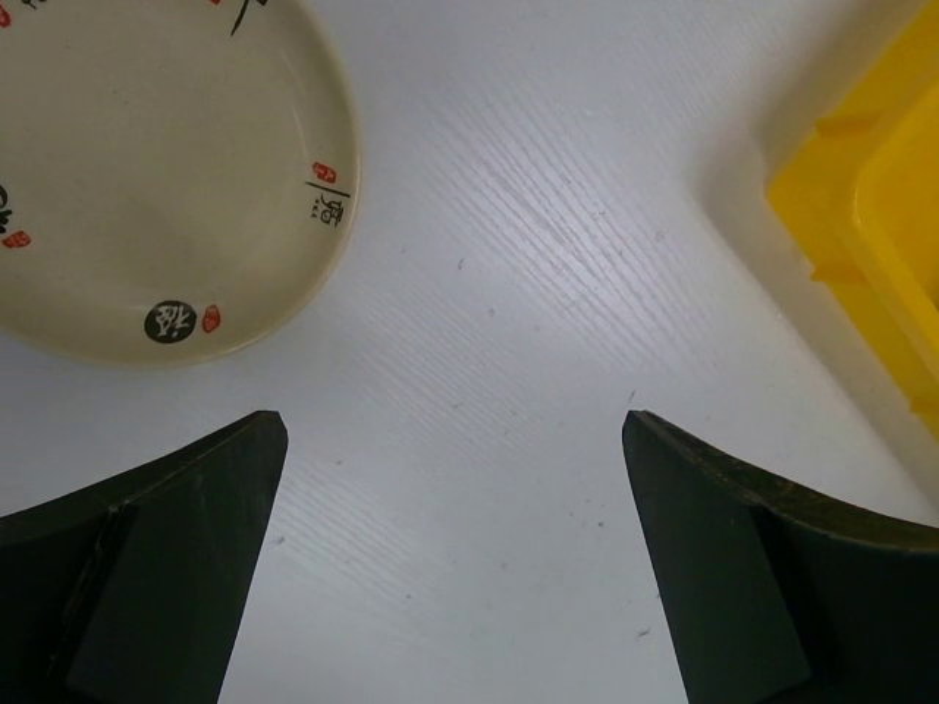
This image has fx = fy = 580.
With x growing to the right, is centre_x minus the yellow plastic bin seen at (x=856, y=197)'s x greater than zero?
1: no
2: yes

1

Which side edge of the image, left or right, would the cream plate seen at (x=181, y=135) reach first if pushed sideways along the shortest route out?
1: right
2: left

2

